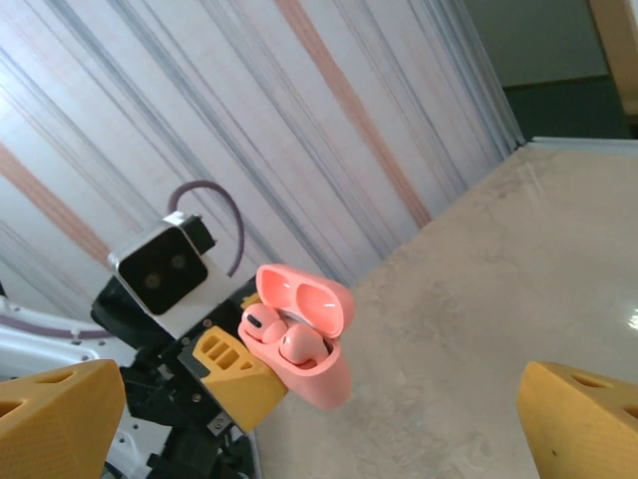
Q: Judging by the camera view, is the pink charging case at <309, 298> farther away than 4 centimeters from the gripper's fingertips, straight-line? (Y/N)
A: Y
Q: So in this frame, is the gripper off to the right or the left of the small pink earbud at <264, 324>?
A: right
